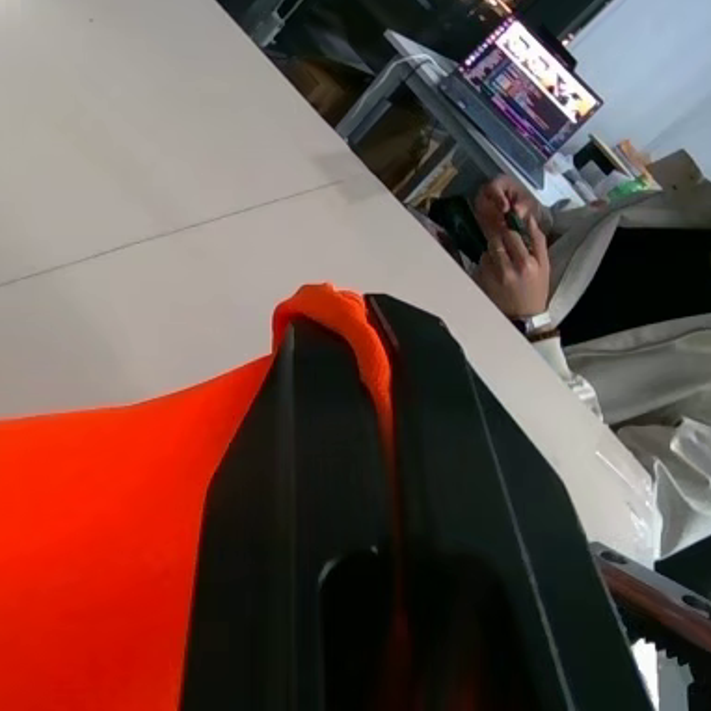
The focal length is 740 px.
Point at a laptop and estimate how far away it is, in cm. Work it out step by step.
Location: (514, 86)
Edges: (474, 50), (564, 141)
Apparent span = √((564 − 474)² + (141 − 50)²) = 128 px
Real span ≈ 27.0 cm
Depth = focal length × real span ÷ apparent span = 740 × 27.0 ÷ 128 = 156.1 cm
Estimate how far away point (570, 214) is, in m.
1.083
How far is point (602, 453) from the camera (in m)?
0.631
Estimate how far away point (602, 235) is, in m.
0.983
